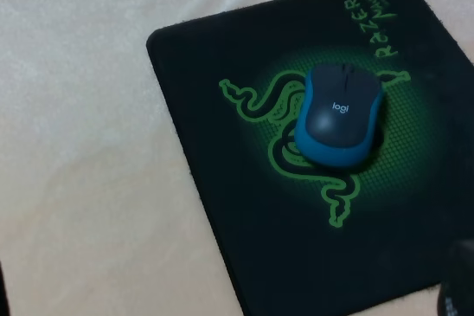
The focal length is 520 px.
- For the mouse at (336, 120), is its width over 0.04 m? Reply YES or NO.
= YES
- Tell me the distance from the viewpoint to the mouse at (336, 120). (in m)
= 0.367
